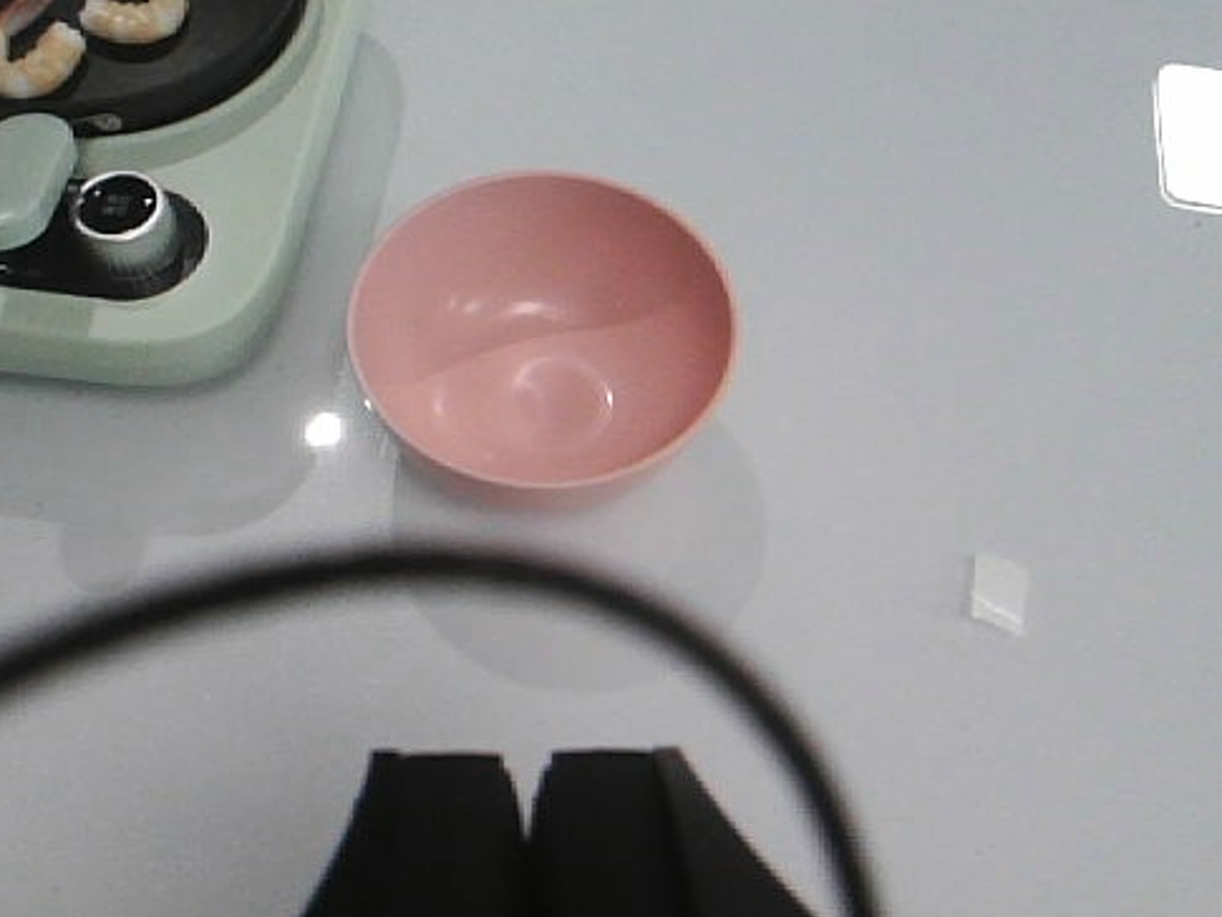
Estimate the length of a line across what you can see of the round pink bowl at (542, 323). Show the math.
Physical span ≈ 13.3 cm
Edge pixels: (348, 330), (734, 330)
Apparent span = 734 − 348 = 386 px
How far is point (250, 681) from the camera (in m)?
0.42
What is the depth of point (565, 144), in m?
0.54
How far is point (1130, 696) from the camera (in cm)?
41.9
